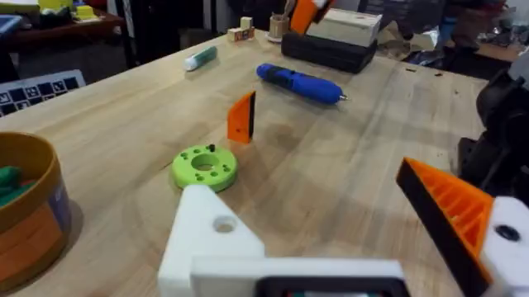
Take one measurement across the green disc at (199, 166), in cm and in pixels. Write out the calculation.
True size ≈ 8.8 cm
Opposite edges: (173, 163), (237, 171)
Size in the image = √((237 − 173)² + (171 − 163)²) = 64 px
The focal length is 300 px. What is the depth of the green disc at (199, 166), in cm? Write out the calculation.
Distance from the camera = focal length × true size / size in the image = 300 × 8.8 / 64 = 41.2 cm
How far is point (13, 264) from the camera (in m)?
0.26
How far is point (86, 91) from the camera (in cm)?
60.1
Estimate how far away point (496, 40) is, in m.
1.52
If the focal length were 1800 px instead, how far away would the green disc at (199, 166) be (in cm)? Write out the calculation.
Distance from the camera = focal length × true size / size in the image = 1800 × 8.8 / 64 = 247.5 cm
